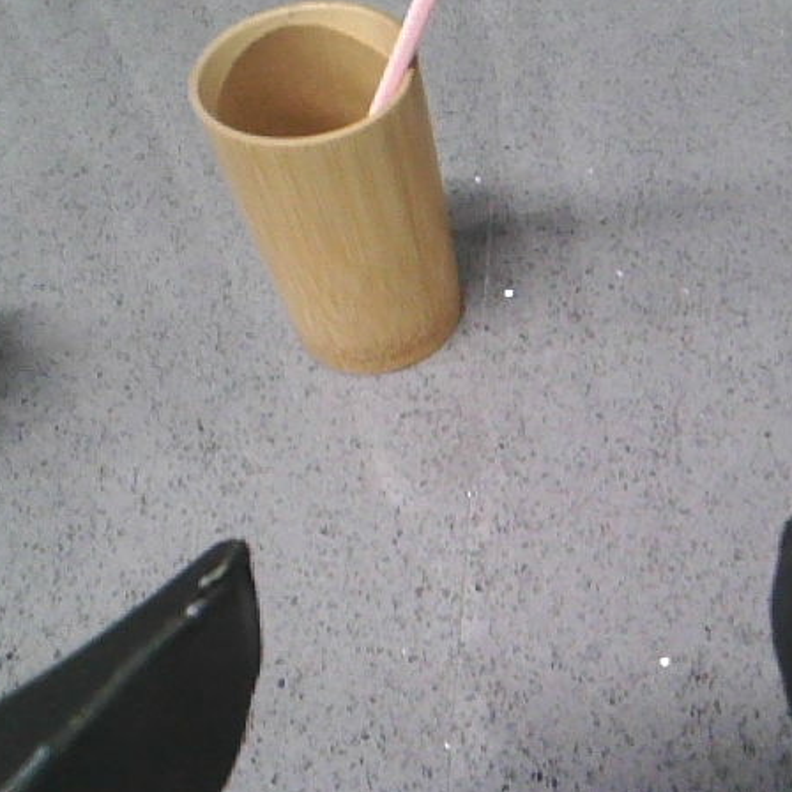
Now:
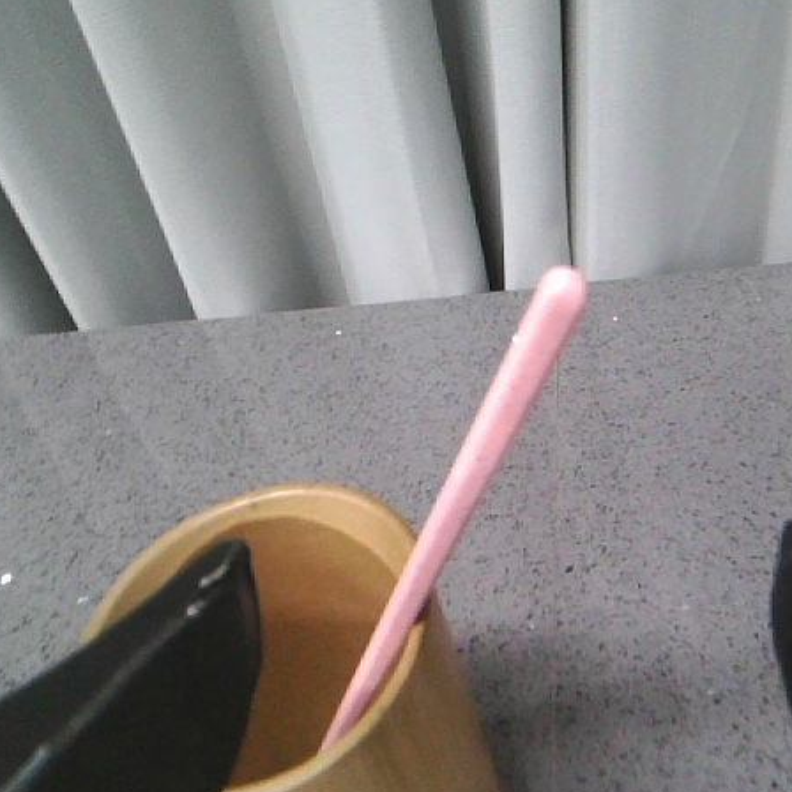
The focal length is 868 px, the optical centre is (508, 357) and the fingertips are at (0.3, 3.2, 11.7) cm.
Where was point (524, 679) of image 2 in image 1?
[470, 209]
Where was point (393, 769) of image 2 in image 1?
[398, 162]
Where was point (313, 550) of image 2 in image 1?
[331, 55]
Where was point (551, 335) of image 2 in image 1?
out of view
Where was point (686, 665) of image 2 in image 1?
[585, 203]
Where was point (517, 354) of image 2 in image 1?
out of view
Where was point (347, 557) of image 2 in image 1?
[355, 60]
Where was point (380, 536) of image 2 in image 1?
[381, 36]
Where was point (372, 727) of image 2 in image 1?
[386, 114]
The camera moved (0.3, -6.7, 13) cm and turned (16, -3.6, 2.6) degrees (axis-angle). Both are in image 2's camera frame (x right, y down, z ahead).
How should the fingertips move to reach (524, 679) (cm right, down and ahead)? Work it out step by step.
Same point in image 1: (470, 209)
Lens distortion: small
Without the rotation = (470, 209) rotated by (-16, 3.6, -2.6) degrees = (524, 454)
Disparity in y = 454 - 679 = -225 px
Pixels from centre = 454 - 357 = 97 px
Depth = (focal length · move down - pixels from centre · move ahead) / disparity = (868 · (-6.7) - 97 · 13) / (-225) = (-5815.6 - 1261) / (-225) = -7076.6 / (-225) = 31.5 cm
Right of the camera = (x - centre x) · depth / focal length = (524 - 508) · 31.5 / 868 = 0.6 cm
Down from the camera = (y - centre y) · depth / focal length = (679 - 357) · 31.5 / 868 = 11.7 cm
From the fingertips = (right, down, depth) - fingertips = (0.6, 11.7, 31.5) - (0.3, 3.2, 11.7) = (0.3, 8.5, 19.8) cm
Between the fingers? no
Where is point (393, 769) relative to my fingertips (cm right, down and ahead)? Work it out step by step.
Same point in image 1: (398, 162)
Lens distortion: small
Without the rotation = (398, 162) rotated by (-16, 3.6, -2.6) degrees = (452, 412)
Disparity in y = 412 - 769 = -357 px
Pixels from centre = 412 - 357 = 55 px
Depth = (focal length · move down - pixels from centre · move ahead) / disparity = (868 · (-6.7) - 55 · 13) / (-357) = (-5815.6 - 715) / (-357) = -6530.6 / (-357) = 18.3 cm
Right of the camera = (x - centre x) · depth / focal length = (393 - 508) · 18.3 / 868 = -2.4 cm
Down from the camera = (y - centre y) · depth / focal length = (769 - 357) · 18.3 / 868 = 8.7 cm
From the fingertips = (right, down, depth) - fingertips = (-2.4, 8.7, 18.3) - (0.3, 3.2, 11.7) = (-2.7, 5.5, 6.6) cm
Between the fingers? no
